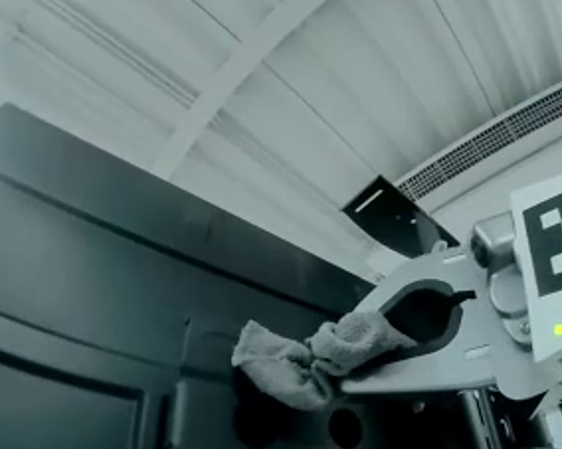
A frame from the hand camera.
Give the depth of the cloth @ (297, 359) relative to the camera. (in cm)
Approx. 17.1 cm.
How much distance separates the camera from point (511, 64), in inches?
Approx. 45.9 in.
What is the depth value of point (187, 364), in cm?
Approx. 17.2 cm.
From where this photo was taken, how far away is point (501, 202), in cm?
Approx. 139.0 cm.
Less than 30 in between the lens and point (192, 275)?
Yes.
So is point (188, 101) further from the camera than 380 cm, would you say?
No.
